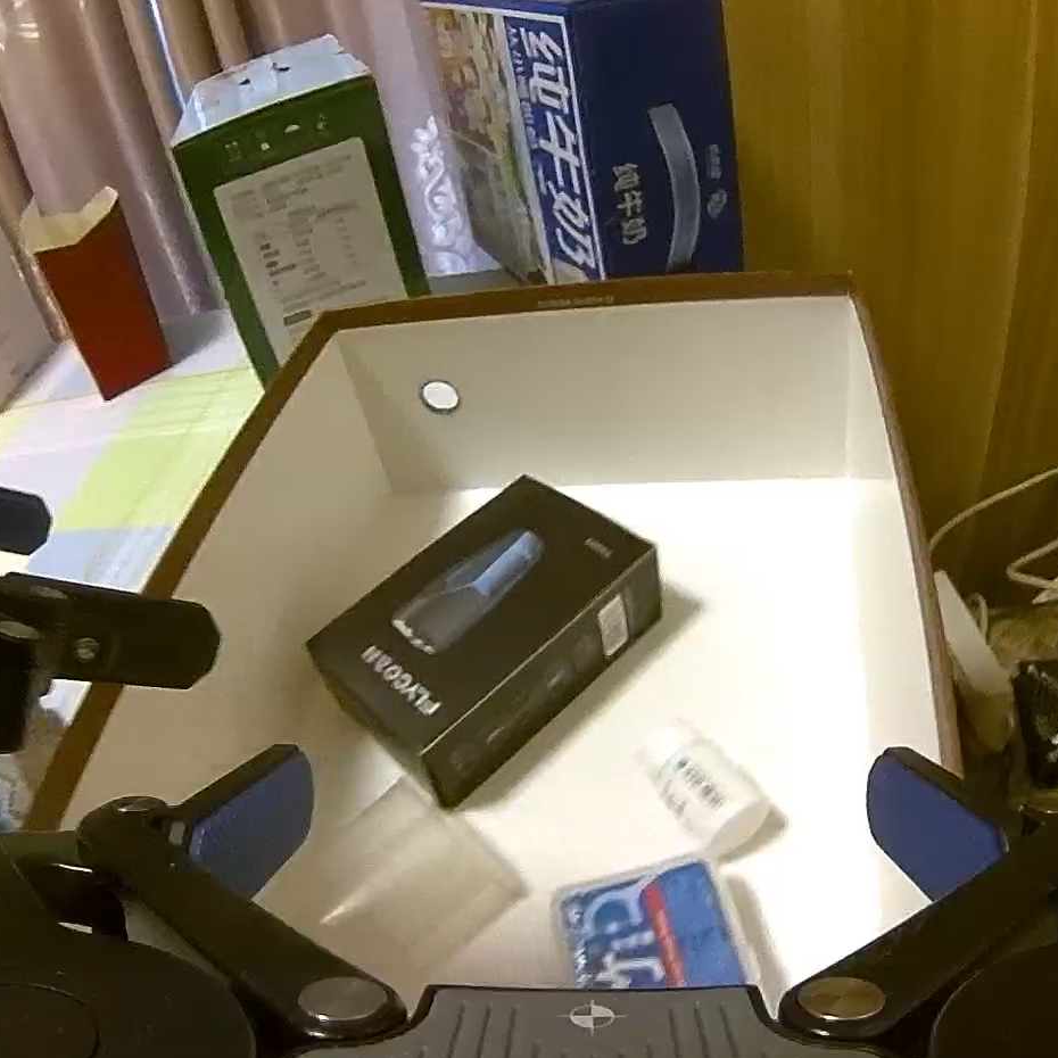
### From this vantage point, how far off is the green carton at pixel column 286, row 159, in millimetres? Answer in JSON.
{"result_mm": 420}

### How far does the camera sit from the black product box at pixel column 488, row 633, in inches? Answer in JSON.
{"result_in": 12.3}

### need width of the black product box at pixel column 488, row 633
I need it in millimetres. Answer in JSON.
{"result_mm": 85}

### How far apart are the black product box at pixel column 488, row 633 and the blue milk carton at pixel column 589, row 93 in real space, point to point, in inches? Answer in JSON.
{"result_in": 10.3}

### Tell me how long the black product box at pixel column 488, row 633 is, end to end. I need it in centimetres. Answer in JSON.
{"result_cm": 12.5}

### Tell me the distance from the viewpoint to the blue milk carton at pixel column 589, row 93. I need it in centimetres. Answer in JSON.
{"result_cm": 37.1}

